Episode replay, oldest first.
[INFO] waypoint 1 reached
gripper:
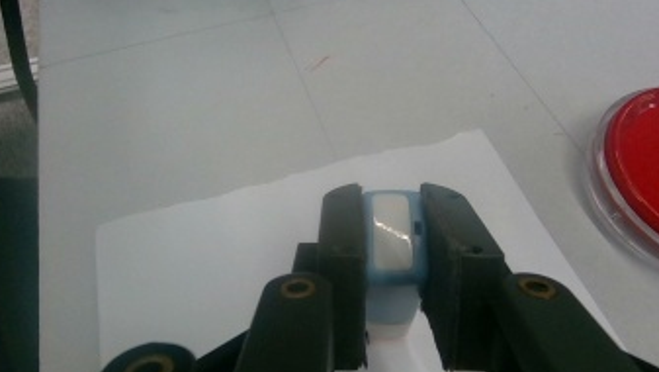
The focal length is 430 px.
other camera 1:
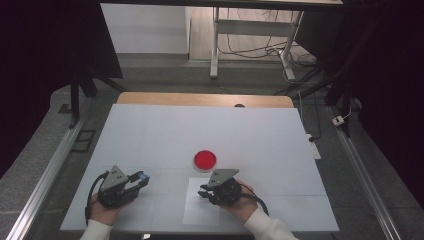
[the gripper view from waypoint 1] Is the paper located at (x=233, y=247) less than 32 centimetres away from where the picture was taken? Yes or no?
Yes
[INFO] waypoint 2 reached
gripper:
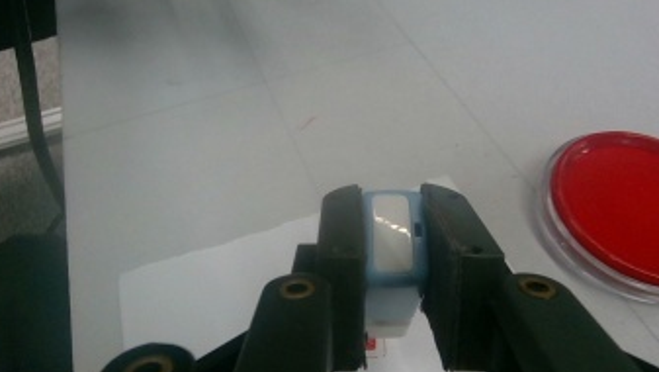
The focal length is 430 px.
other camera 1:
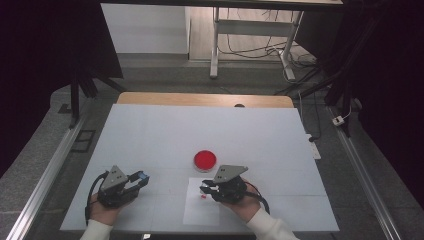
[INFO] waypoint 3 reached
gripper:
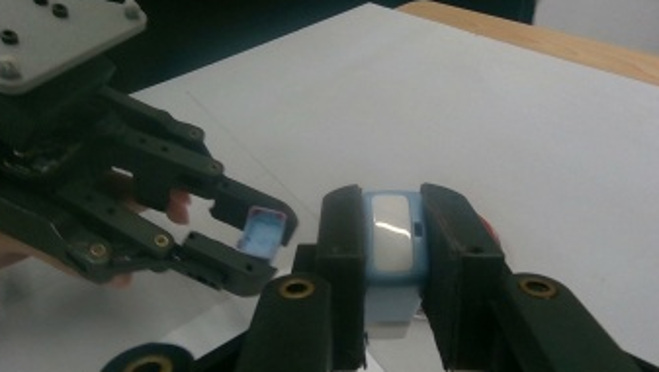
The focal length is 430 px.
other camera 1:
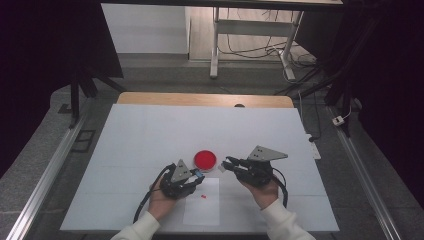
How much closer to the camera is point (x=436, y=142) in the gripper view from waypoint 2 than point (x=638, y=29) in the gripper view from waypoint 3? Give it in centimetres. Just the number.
120.4
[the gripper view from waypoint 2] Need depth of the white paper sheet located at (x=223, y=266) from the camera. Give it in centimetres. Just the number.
17.5
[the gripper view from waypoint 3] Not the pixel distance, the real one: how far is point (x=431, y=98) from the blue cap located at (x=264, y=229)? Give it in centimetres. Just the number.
24.5
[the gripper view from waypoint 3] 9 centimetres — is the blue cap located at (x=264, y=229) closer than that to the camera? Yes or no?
No
